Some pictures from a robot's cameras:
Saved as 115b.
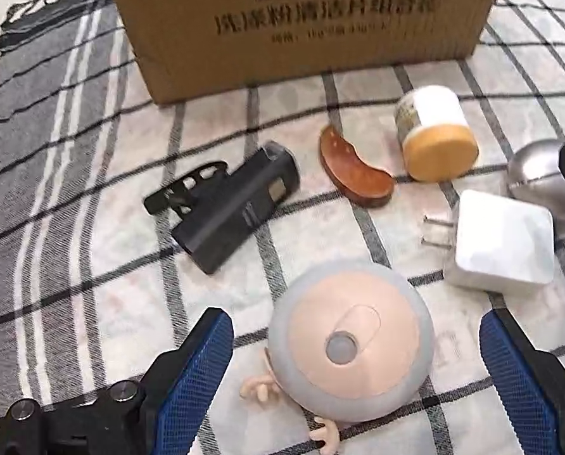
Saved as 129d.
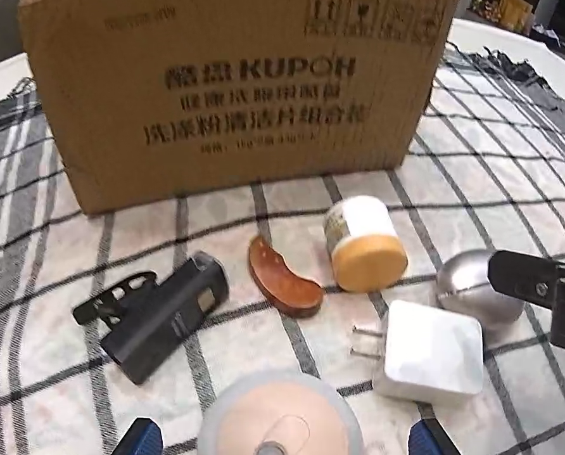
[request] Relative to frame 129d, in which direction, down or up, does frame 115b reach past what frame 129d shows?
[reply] down
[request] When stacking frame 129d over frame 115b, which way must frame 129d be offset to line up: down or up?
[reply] up
